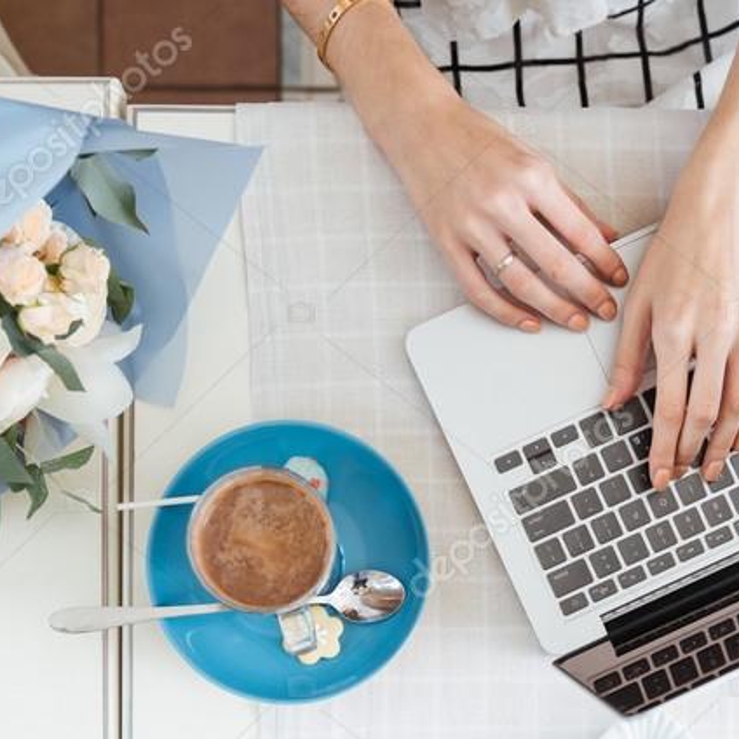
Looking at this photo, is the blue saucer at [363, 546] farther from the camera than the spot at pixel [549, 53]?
No
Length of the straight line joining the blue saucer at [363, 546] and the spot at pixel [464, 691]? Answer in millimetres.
I get 104 mm.
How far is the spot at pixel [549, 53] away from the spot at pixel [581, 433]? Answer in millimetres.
Roughly 325 mm in a straight line.
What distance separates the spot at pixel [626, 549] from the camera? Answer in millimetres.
That's 1000 mm.
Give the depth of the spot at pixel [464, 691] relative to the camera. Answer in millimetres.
Maybe 1018 mm.
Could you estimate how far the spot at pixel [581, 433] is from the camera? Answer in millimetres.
Roughly 1006 mm from the viewpoint.
